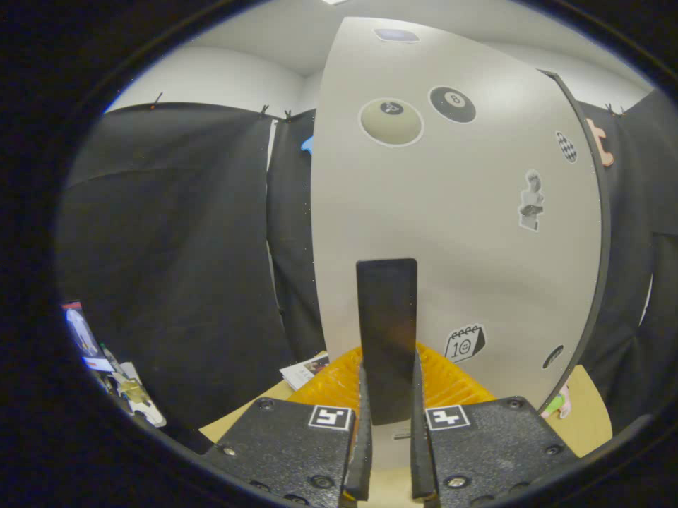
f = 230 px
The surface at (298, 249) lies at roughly 94 cm from the camera.
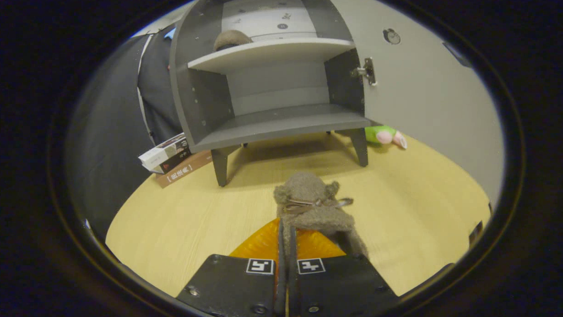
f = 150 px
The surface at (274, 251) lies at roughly 8 cm from the camera.
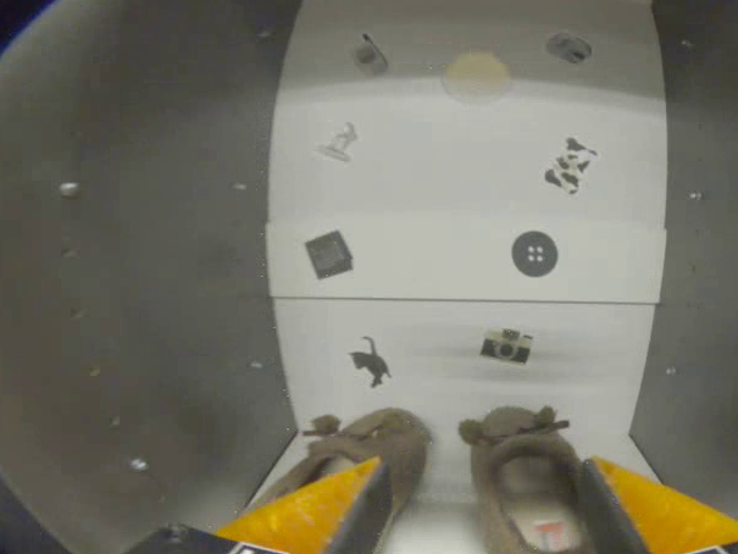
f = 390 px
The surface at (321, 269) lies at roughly 19 cm from the camera.
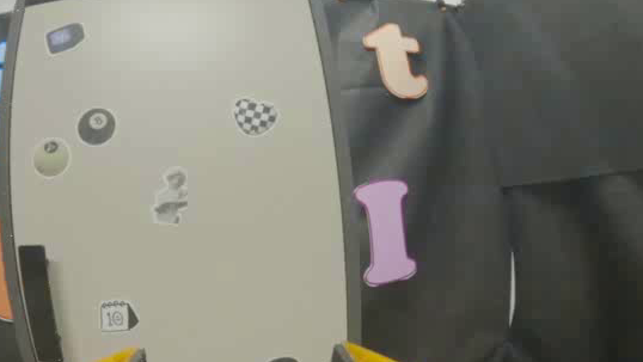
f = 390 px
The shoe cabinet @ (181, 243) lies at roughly 37 cm from the camera.
